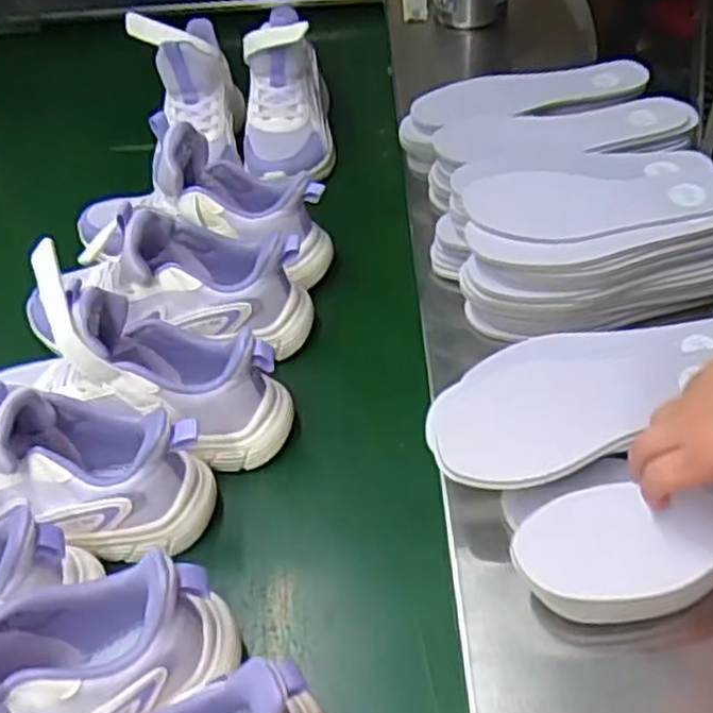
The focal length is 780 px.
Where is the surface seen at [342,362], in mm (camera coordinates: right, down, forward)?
(-11, 6, 656)

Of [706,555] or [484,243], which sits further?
[484,243]

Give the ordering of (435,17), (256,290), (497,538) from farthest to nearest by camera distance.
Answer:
(435,17), (256,290), (497,538)

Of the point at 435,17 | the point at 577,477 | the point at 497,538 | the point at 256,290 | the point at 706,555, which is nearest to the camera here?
the point at 706,555

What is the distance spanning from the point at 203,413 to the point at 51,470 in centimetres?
10.6

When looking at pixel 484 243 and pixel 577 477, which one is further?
pixel 484 243

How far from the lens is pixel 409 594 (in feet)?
1.76

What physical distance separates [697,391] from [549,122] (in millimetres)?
392

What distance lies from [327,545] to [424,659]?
10.7 centimetres

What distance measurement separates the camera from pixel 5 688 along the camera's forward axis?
0.39 meters

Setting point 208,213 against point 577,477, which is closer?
point 577,477

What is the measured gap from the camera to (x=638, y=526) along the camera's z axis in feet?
1.48

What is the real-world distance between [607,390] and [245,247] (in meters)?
0.32

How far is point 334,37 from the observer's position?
117.6 centimetres

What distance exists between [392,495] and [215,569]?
143mm

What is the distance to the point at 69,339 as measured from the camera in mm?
525

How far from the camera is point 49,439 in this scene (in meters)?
0.55

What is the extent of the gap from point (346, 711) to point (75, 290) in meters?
0.32

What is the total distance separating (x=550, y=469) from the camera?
46.9 centimetres

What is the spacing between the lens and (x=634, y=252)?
56.8cm

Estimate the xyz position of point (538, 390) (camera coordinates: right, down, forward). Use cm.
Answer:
(11.5, 2.2, 48.3)

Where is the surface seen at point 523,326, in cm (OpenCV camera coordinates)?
(13.0, -2.3, 59.7)

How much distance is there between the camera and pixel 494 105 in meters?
0.76
